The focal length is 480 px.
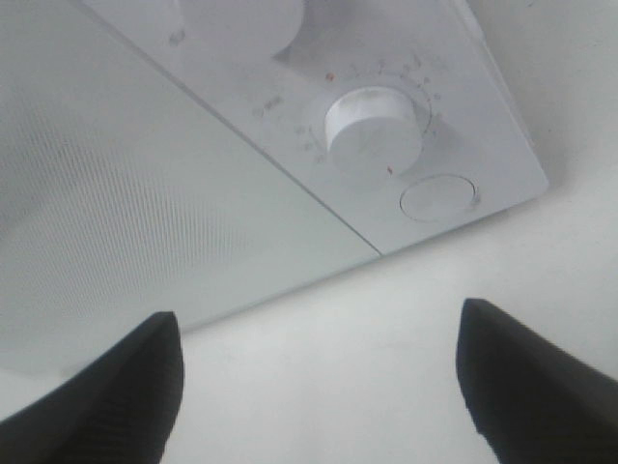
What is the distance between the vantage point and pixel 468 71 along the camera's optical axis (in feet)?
0.579

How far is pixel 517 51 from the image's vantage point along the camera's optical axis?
323 millimetres

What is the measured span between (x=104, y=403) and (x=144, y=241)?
0.190 metres

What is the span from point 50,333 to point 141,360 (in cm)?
29.8

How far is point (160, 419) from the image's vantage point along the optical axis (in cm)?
11.4

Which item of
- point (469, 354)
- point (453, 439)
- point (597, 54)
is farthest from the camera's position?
point (597, 54)

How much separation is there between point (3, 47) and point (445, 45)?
15.4 centimetres

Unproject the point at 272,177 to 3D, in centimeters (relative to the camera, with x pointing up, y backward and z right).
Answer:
(1.7, -22.2, -1.7)

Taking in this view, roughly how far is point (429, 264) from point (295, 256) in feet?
0.246

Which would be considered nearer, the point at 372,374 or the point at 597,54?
the point at 372,374

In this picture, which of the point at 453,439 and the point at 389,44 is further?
the point at 453,439

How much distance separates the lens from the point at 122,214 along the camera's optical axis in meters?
0.244

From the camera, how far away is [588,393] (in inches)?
3.36

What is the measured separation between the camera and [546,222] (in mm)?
247

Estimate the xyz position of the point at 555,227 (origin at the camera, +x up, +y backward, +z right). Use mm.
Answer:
(-7, -243, 123)

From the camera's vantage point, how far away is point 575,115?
10.65 inches

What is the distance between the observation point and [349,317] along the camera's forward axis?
0.281 metres
